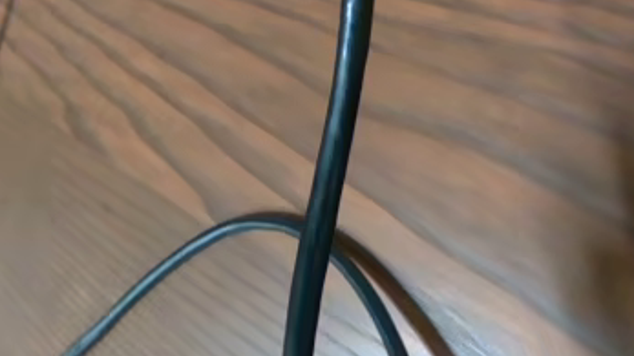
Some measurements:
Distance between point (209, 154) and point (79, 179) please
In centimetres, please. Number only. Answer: 7.3
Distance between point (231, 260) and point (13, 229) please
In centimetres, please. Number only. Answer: 13.4
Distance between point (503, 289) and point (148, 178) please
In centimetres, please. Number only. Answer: 13.0
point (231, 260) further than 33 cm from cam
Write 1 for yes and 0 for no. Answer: 0
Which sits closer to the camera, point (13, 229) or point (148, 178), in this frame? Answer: point (148, 178)
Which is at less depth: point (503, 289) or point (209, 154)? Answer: point (503, 289)
